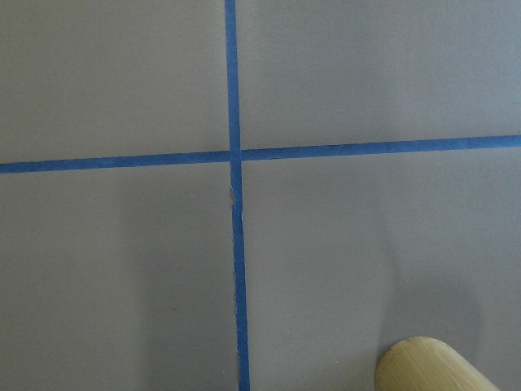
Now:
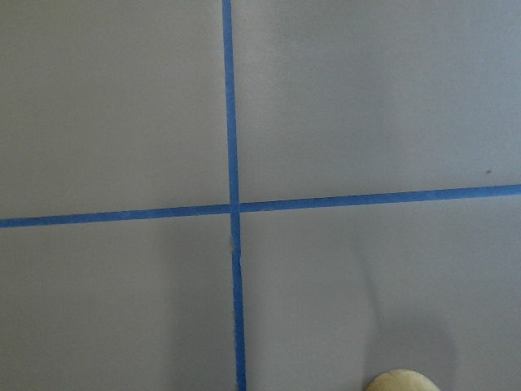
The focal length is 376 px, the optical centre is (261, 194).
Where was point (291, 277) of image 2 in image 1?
[299, 235]
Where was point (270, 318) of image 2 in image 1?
[275, 280]
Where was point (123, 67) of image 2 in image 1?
out of view
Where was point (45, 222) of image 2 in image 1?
[12, 170]
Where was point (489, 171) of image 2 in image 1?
out of view
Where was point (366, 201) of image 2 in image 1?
[388, 149]
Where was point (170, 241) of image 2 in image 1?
[160, 193]
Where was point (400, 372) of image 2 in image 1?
[420, 340]
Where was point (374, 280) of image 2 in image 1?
[394, 239]
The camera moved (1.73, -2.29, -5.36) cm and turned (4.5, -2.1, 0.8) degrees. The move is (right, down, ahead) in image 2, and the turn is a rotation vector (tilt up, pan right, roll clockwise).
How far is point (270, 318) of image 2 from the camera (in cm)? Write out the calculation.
In image 1: (275, 280)
Lens distortion: small
Corrected for the turn = (275, 280) rotated by (-4.5, 2.1, -0.8) degrees = (291, 312)
Disparity in x = 291 − 270 = 21 px
Pixels from centre = 291 − 261 = 30 px
Depth = (focal length × move right − pixels from centre × move ahead) / disparity = (376 × 1.73 − 30 × (-5.36)) / 21 = (650.48 − (-160.8)) / 21 = 811.28 / 21 = 38.6 cm
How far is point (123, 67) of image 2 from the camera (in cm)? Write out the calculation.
In image 1: out of view, so can't triangulate
Estimated depth ≈ 43.0 cm
